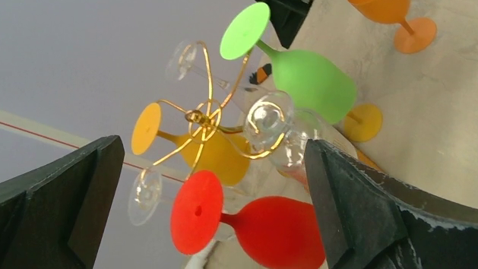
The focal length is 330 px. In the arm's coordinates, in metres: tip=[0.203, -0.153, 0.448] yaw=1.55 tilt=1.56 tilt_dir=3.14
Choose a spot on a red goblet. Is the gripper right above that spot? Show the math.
Red goblet: pixel (273, 224)
Where the gripper would land: right of the picture
Gap right in the picture: about -0.118 m
Gap up in the picture: about 0.031 m
Picture right, in the arm's axes = (cos(yaw), sin(yaw)) = (cos(1.55), sin(1.55)) = (0.021, 1.000)
Picture up, in the arm's axes = (-sin(yaw), cos(yaw)) = (-1.000, 0.021)
Move = gap right * picture right + gap up * picture up = -0.118 * (0.021, 1.000) + 0.031 * (-1.000, 0.021) = (-0.033, -0.117) m
New position = tip + move = (0.203, -0.153) + (-0.033, -0.117) = (0.170, -0.270) m
Length of the move = sqrt((-0.033)^2 + (-0.117)^2) = 0.122 m
Lined up (within 0.02 m)? 0.122 >= 0.02, so no
